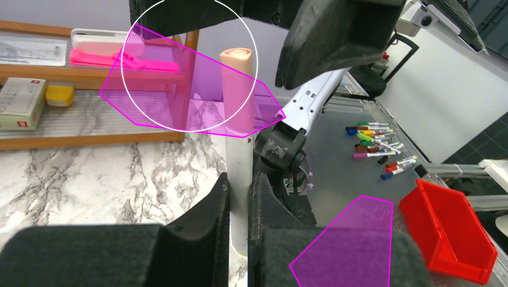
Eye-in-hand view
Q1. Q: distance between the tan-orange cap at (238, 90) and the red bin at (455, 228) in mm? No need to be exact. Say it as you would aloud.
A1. Six hundred sixty-five millimetres.

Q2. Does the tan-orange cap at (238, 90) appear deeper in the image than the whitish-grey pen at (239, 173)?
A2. No.

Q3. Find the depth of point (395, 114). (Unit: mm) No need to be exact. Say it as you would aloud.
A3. Two thousand five hundred thirty-eight millimetres.

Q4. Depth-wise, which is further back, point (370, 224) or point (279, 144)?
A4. Point (370, 224).

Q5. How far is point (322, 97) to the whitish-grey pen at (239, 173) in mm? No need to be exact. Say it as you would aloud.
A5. Three hundred fifty-nine millimetres.

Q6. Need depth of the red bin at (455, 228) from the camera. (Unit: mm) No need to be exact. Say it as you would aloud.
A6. Five hundred fifty-six millimetres.

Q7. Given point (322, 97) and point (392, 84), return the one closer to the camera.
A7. Point (322, 97).

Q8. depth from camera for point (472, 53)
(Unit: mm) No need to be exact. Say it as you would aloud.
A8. One thousand nine hundred forty-three millimetres.

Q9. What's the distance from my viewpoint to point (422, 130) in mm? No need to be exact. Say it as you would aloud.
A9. Two thousand two hundred seventy-six millimetres.

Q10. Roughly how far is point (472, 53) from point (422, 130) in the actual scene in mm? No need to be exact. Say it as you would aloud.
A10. Six hundred seventy-seven millimetres.

